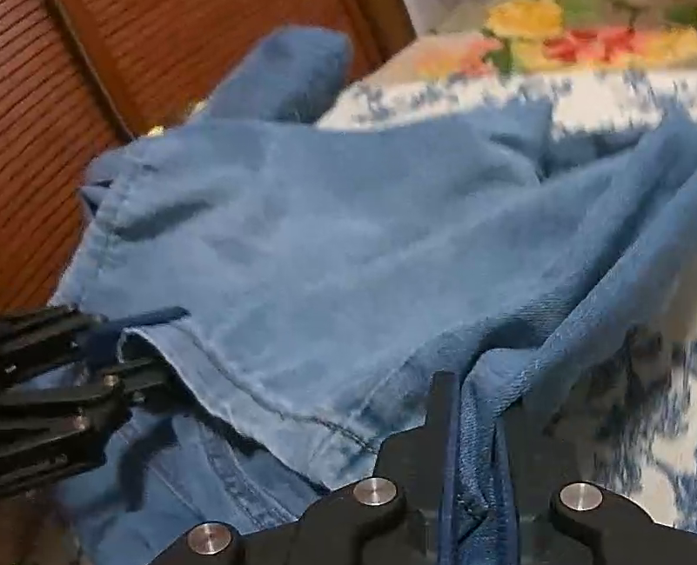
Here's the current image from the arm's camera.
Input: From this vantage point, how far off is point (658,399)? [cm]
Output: Approx. 16.0 cm.
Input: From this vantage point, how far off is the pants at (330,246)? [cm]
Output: Approx. 25.0 cm.
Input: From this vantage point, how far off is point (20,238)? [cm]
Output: Approx. 82.0 cm.
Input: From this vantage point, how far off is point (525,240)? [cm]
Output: Approx. 18.4 cm.
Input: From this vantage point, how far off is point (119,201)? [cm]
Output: Approx. 33.2 cm.
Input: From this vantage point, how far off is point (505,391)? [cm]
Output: Approx. 11.6 cm.
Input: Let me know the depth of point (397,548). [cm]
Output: Approx. 7.3 cm.
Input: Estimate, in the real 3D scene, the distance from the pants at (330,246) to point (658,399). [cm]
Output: Approx. 15.6 cm.
